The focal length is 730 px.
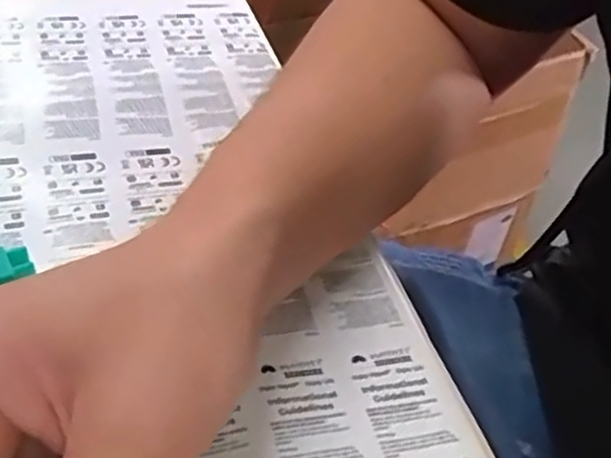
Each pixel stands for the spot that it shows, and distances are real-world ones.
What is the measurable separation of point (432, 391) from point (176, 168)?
153mm

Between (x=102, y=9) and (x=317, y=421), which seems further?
(x=102, y=9)

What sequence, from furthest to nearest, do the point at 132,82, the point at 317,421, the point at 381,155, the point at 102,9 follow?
the point at 102,9, the point at 132,82, the point at 381,155, the point at 317,421

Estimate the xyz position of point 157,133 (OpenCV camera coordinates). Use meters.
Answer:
(-0.073, -0.047, 0.355)

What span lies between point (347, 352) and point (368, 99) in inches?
3.91

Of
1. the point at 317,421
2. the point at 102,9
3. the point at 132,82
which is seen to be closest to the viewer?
the point at 317,421

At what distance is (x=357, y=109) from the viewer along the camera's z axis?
0.943 feet

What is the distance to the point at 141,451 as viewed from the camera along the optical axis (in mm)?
166

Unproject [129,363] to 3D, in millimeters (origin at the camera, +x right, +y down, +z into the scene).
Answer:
(-41, 31, 168)

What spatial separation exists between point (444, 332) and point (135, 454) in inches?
9.25

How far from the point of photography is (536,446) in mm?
342

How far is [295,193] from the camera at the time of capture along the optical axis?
0.780 feet

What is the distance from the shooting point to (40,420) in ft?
0.558

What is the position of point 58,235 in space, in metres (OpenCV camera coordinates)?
(-0.102, 0.002, 0.296)

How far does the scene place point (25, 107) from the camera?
354mm

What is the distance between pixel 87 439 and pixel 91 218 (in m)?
0.154

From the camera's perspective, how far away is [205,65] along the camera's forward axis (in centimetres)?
40.7

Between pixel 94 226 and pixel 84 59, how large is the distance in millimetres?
134

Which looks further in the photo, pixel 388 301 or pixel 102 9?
pixel 102 9

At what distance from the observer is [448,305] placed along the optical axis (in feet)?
1.286

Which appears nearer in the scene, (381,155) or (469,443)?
(469,443)

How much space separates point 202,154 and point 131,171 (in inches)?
1.41

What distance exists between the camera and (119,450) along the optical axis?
16.4cm
